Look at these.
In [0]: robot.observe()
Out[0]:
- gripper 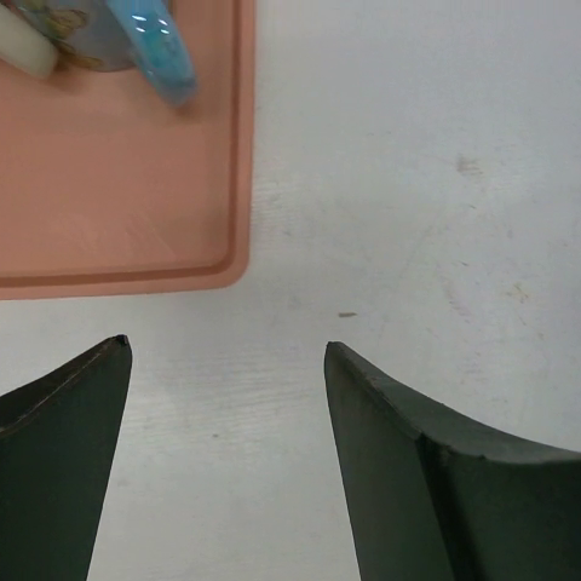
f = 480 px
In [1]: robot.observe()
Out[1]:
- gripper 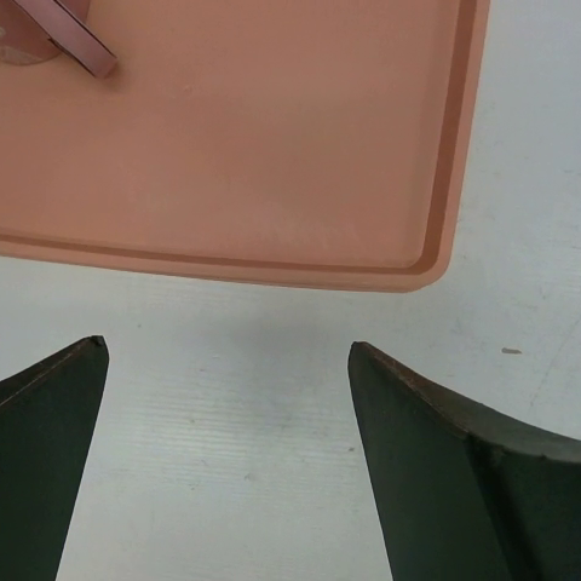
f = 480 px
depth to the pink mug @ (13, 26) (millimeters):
262
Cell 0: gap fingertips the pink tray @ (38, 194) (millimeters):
202
